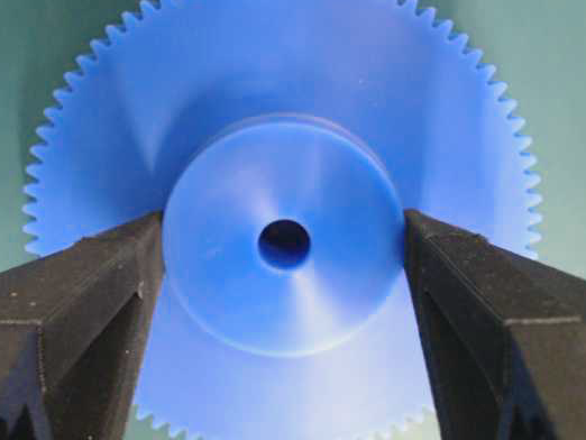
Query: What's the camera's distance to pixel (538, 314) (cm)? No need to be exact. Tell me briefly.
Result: Maybe 10 cm.
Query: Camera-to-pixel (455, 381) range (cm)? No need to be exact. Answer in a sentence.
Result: Its depth is about 13 cm.
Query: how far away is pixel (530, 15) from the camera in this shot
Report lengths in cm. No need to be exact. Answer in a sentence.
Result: It's roughly 17 cm from the lens.
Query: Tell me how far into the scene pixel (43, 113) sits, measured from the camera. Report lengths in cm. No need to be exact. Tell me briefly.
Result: Close to 17 cm.
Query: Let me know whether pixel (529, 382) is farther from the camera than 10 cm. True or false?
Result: False.
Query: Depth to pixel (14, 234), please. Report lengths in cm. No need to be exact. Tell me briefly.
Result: Approximately 18 cm.
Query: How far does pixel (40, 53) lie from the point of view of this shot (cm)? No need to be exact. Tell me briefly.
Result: About 17 cm from the camera.
